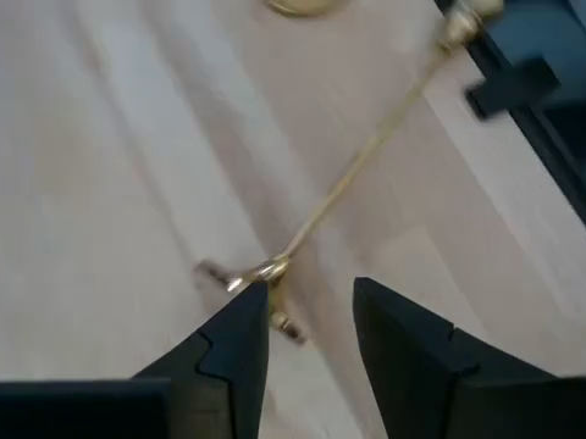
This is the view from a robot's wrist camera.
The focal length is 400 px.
the surface at (521, 322) to the surface at (281, 65) straight line ... 228 millimetres
measured depth of the surface at (580, 299) ... 254 millimetres
line length the surface at (580, 299) to the surface at (1, 162) ... 380 millimetres
the surface at (281, 65) camera distance ... 275 millimetres
